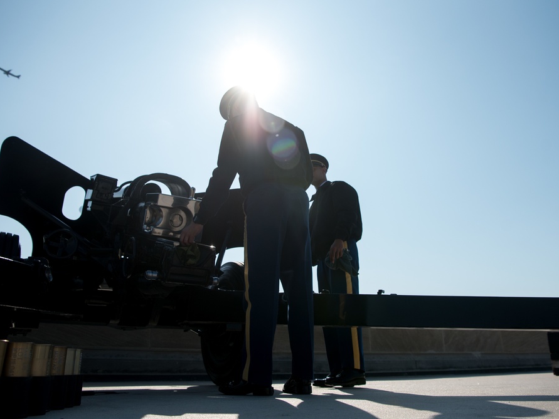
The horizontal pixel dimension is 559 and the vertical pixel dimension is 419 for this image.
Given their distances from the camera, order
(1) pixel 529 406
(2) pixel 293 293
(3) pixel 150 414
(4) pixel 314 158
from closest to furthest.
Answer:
(3) pixel 150 414 < (1) pixel 529 406 < (2) pixel 293 293 < (4) pixel 314 158

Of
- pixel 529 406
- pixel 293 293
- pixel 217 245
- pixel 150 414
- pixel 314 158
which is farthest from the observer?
pixel 314 158

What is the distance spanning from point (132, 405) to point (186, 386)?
1823 mm

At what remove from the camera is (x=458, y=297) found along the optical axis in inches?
112

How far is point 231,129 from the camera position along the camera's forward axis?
2.80 meters

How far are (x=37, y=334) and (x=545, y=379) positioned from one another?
446 cm

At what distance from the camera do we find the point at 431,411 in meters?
1.80

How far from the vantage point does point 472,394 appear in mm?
2790

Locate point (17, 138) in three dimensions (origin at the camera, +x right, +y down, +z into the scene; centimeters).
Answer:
(-156, -42, 307)

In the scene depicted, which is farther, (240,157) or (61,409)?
(240,157)

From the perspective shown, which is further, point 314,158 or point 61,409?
point 314,158

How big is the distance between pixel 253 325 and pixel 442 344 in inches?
208

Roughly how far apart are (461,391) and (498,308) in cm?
57

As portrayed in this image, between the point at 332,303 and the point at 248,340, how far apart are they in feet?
2.01

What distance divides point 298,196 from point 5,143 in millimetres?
1756

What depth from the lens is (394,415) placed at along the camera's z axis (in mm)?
1714

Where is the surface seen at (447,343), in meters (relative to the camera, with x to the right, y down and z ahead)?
(2.27, 1.81, 7.11)

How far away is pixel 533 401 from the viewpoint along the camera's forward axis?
7.51ft

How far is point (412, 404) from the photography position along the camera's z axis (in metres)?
2.08

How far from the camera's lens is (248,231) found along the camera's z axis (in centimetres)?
263

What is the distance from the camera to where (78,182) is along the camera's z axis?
128 inches

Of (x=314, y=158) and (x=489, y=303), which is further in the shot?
(x=314, y=158)

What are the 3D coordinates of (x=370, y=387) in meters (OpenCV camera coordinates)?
(0.61, 1.20, 3.53)
